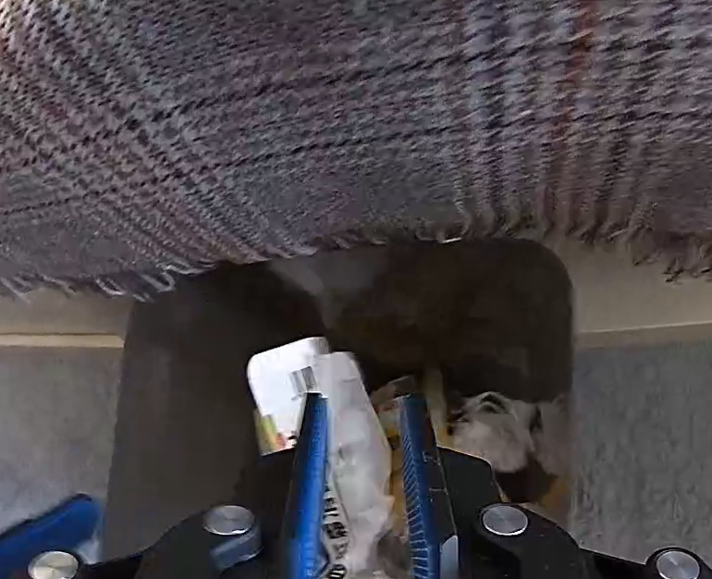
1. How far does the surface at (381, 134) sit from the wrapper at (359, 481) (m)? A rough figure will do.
0.21 metres
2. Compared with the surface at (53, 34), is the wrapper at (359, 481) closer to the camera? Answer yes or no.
No
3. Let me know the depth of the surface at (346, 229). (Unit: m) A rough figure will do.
0.19 metres
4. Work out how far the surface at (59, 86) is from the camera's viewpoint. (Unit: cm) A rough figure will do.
11 centimetres
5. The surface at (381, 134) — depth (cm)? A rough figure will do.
13 centimetres
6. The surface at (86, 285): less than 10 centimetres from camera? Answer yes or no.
No
